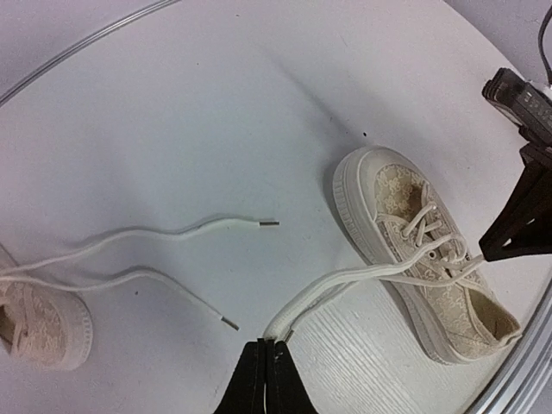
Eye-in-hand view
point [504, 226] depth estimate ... 16.7 centimetres.
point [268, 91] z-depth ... 33.5 centimetres.
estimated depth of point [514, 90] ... 11.8 centimetres.
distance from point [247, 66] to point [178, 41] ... 11.3 centimetres.
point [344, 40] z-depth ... 38.0 centimetres.
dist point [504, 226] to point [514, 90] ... 10.0 centimetres.
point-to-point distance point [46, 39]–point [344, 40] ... 49.4 centimetres.
